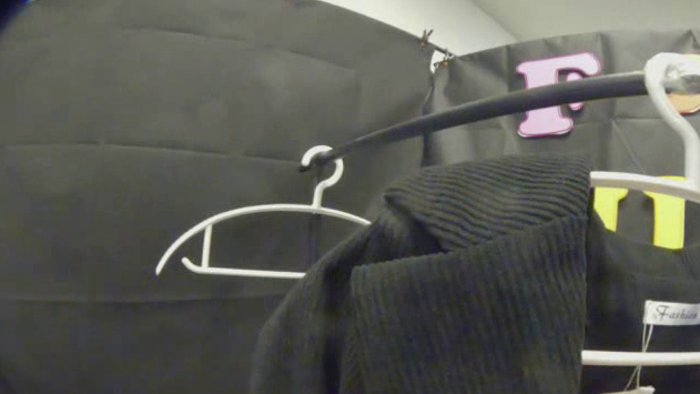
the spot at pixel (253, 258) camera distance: 0.88 m.
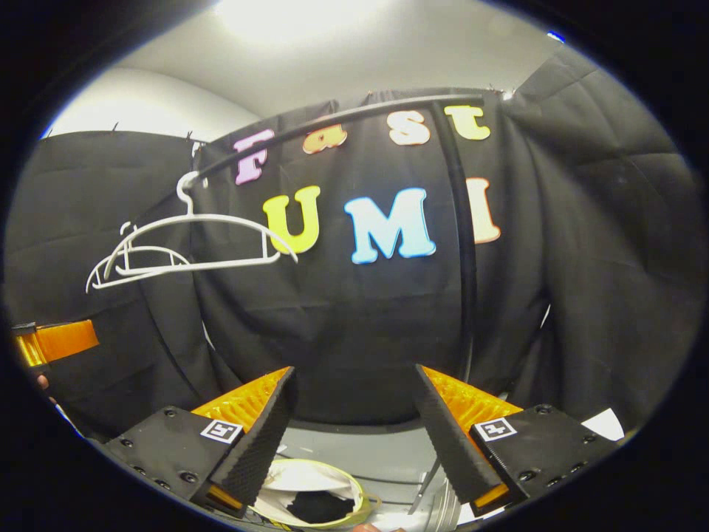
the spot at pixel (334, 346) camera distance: 0.97 m.
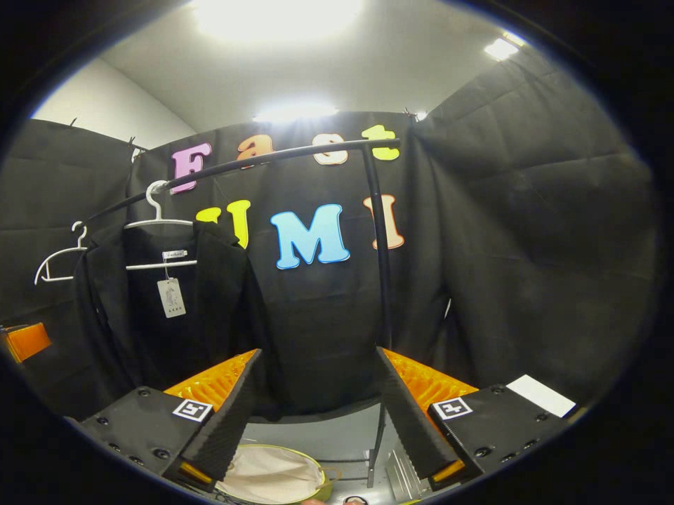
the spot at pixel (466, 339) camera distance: 0.84 m.
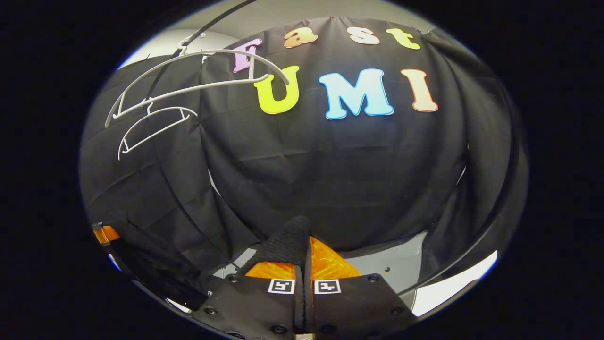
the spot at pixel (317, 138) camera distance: 0.72 m.
